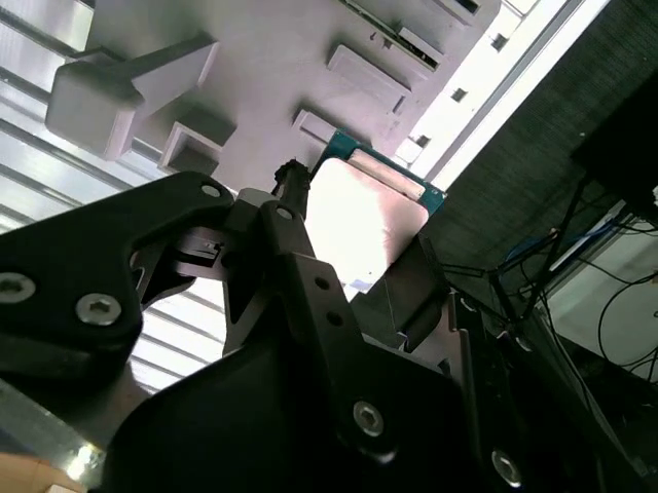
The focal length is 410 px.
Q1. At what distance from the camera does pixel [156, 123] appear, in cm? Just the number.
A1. 29.7

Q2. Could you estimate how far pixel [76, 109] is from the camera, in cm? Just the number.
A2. 15.1

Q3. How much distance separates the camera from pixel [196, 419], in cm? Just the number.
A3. 6.0

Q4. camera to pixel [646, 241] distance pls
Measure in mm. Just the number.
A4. 1132

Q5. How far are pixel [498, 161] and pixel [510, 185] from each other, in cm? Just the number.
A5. 9.1

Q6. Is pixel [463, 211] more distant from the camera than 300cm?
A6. no

